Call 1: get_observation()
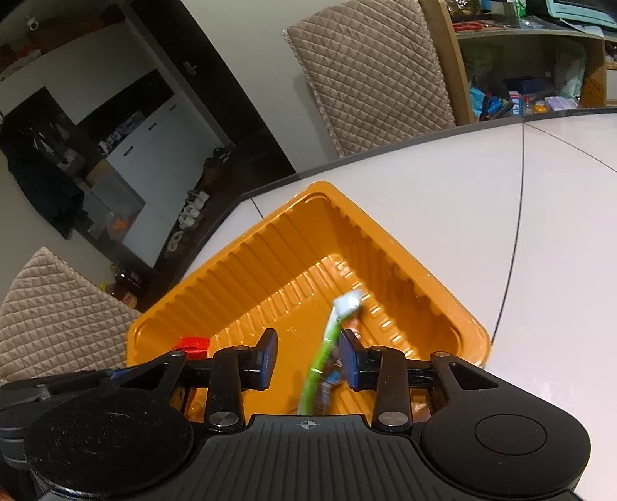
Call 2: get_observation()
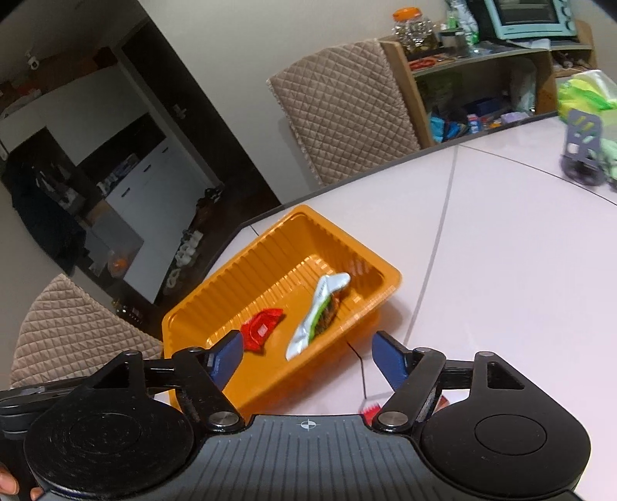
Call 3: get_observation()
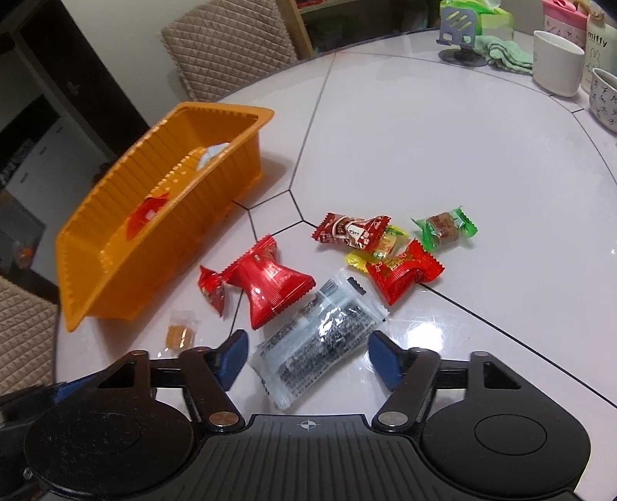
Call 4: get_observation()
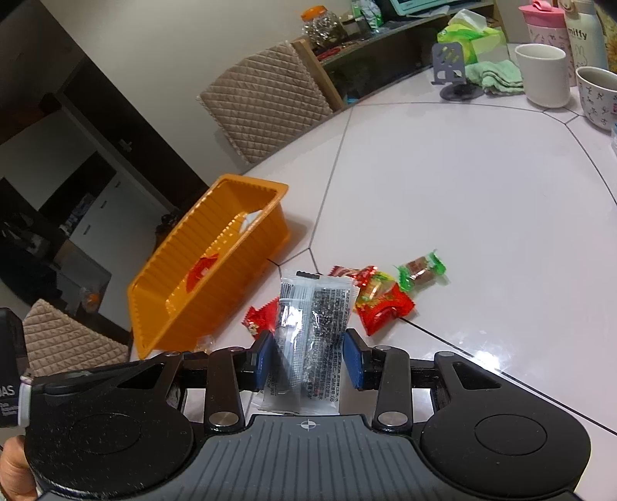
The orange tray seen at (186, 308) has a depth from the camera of 11.8 inches.
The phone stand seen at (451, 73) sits 13.7 inches from the camera.
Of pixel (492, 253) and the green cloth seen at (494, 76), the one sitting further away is the green cloth seen at (494, 76).
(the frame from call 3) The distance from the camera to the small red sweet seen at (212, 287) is 8.5 inches.
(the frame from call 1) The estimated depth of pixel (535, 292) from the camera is 7.0 inches.
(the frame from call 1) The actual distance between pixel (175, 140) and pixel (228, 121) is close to 26.7 inches.
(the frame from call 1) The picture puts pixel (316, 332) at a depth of 9.9 inches.
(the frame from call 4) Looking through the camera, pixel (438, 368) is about 3.2 inches away.
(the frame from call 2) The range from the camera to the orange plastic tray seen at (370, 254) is 11.1 inches.
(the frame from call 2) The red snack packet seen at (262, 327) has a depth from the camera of 13.9 inches.
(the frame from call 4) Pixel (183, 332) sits 12.7 inches from the camera.
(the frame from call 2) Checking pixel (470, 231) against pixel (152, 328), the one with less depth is pixel (470, 231).
